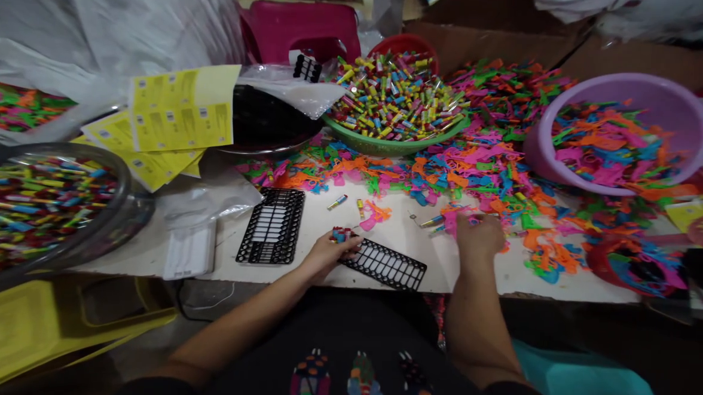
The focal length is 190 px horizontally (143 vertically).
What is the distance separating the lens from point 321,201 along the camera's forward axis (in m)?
0.455

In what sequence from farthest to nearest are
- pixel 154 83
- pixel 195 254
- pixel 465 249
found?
pixel 154 83
pixel 195 254
pixel 465 249

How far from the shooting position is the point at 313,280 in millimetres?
300

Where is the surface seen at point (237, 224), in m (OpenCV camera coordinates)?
(-0.244, 0.078, 0.410)

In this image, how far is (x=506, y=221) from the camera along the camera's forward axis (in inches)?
17.31

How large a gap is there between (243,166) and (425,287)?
21.14 inches

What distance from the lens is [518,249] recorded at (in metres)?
0.420

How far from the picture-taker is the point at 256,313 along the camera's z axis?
0.832ft

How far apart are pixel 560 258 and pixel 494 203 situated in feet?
0.668

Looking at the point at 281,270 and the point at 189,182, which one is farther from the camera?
the point at 189,182

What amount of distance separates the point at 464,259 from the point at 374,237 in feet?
0.576

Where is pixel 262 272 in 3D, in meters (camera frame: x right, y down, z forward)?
(-0.172, 0.193, 0.363)

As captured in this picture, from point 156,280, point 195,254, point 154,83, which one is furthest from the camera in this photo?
point 156,280

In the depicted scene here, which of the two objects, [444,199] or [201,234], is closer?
[201,234]

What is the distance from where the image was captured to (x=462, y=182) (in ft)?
1.544

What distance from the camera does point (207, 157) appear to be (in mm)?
493

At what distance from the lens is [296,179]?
457 millimetres

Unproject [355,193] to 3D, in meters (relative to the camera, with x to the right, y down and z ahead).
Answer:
(0.011, -0.012, 0.464)

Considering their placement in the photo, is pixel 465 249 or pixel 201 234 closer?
pixel 465 249

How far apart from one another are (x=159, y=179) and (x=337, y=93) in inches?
17.55

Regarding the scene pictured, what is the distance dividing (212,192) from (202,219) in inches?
3.59

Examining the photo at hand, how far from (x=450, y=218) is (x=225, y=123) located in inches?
20.14

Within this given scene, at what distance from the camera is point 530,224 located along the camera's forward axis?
44.8cm
